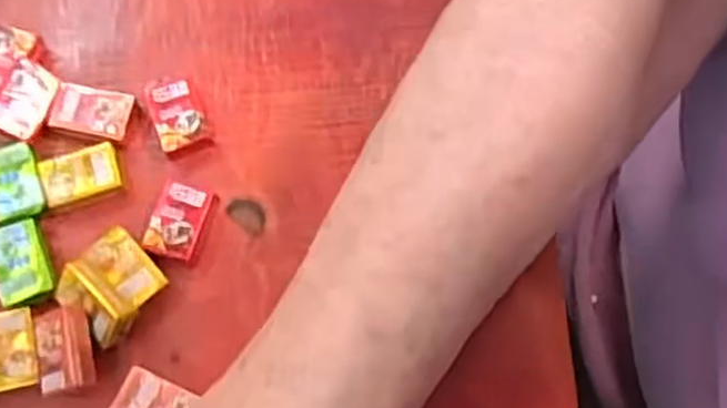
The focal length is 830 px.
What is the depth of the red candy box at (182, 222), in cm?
27.0
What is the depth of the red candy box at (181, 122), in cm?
27.9
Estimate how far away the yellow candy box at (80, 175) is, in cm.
27.3
